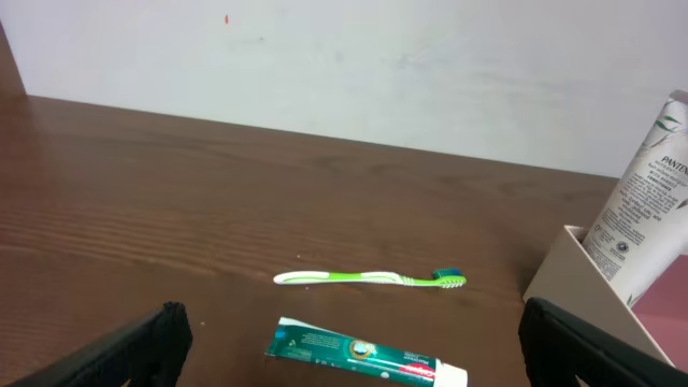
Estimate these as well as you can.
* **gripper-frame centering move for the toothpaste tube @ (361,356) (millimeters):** 11 right and 143 down
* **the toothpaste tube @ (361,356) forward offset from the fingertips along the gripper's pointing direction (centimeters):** 10.3
